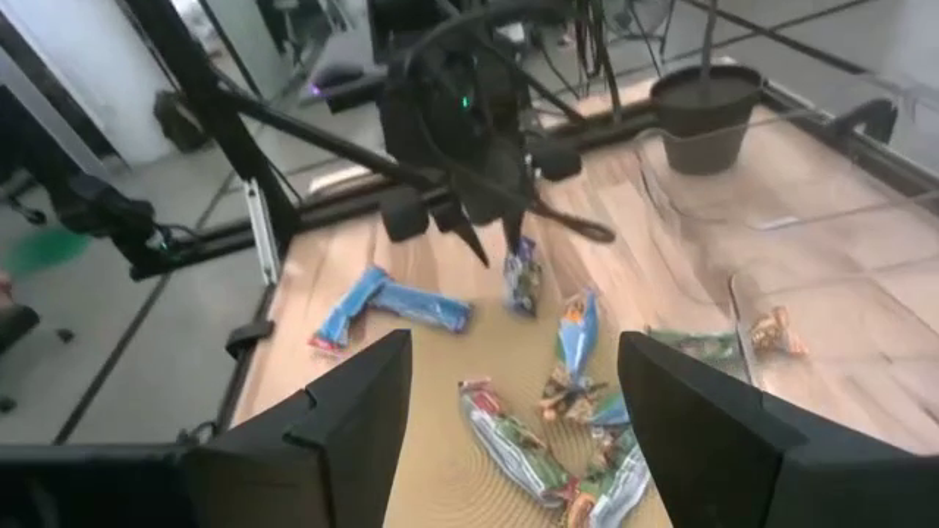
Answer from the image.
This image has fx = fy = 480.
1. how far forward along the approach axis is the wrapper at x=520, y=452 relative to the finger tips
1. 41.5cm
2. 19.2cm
2.
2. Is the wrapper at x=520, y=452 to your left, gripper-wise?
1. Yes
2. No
2.
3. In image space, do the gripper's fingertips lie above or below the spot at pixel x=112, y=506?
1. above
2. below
1.
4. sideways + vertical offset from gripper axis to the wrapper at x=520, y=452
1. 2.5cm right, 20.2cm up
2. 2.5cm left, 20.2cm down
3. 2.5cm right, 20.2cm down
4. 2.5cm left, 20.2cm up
3.
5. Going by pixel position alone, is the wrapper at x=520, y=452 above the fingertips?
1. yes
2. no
2.
